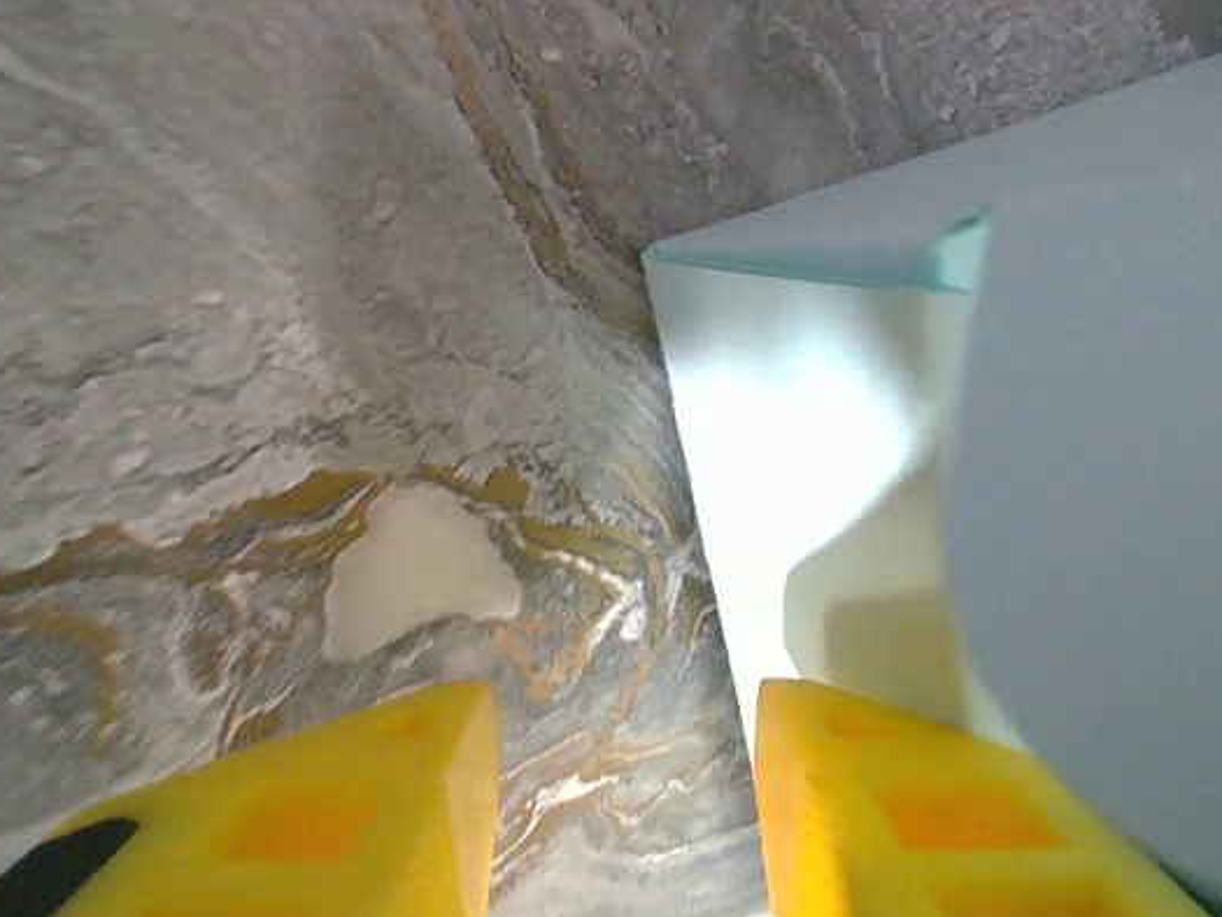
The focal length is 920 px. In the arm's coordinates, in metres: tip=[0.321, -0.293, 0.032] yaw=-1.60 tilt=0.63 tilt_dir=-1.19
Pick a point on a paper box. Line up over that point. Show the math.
Paper box: at (811, 413)
Where the gripper would land: (551, 671)
Offset right in the picture ≈ 0.010 m
Offset up in the picture ≈ 0.035 m
Picture right, in the arm's axes = (cos(yaw), sin(yaw)) = (cos(-1.60), sin(-1.60)) = (-0.029, -1.000)
Picture up, in the arm's axes = (-sin(yaw), cos(yaw)) = (1.000, -0.029)
Move = offset right * picture right + offset up * picture up = 0.010 * (-0.029, -1.000) + 0.035 * (1.000, -0.029) = (0.035, -0.011) m
Target = tip + move = (0.321, -0.293) + (0.035, -0.011) = (0.356, -0.304) m
Distance to move = sqrt(0.035^2 + (-0.011)^2) = 0.037 m
Lined up to begin with (within 0.02 m)? 0.037 >= 0.02, so no
